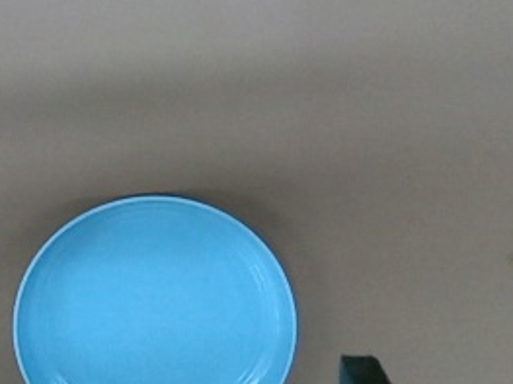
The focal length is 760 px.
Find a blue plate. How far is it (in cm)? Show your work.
Pixel: (153, 318)
Edge pixels: (14, 328), (295, 328)
Size in pixels = 295 - 14 = 281 px
True size ≈ 19.7 cm
Depth = focal length × true size / size in pixels = 760 × 19.7 / 281 = 53.3 cm
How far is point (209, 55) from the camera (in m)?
0.524
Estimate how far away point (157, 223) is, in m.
0.535
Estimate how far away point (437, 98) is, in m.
0.528
